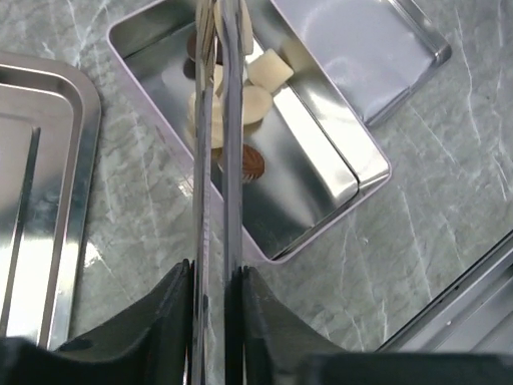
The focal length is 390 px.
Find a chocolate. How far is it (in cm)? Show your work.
Location: (261, 70)
Edge pixels: (254, 85), (281, 59)
Apparent span = √((281 − 254)² + (85 − 59)²) = 37 px
True span ≈ 2.9 cm
Depth = focal length × true span ÷ apparent span = 390 × 2.9 ÷ 37 = 30.6 cm
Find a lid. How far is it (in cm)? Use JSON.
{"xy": [366, 44], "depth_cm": 34.1}
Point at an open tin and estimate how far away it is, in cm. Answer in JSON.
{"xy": [311, 154], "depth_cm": 31.3}
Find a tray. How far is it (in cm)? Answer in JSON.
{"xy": [5, 184], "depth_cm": 27.1}
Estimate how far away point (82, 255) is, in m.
0.275
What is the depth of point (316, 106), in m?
0.307
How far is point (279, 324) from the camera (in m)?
0.090
